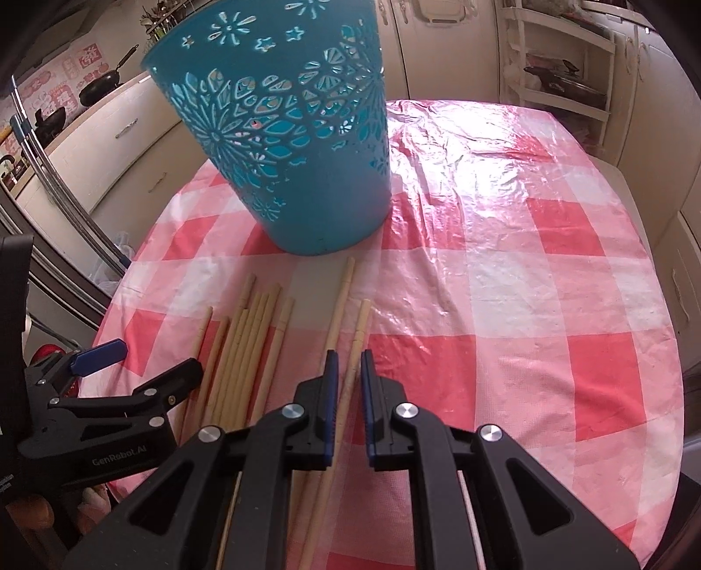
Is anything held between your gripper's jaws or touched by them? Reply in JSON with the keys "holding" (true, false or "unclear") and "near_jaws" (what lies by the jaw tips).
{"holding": "unclear", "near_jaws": "thin wooden stick"}
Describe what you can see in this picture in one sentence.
A two-jawed gripper reaches over a table with a red and white checked cover, where several thin wooden sticks lie in front of a teal container with flower-shaped cut-outs, with cupboards in the background.
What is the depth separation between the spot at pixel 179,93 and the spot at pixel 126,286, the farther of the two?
0.142 m
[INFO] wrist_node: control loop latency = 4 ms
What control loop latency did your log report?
The log reported a control loop latency of 4 ms.
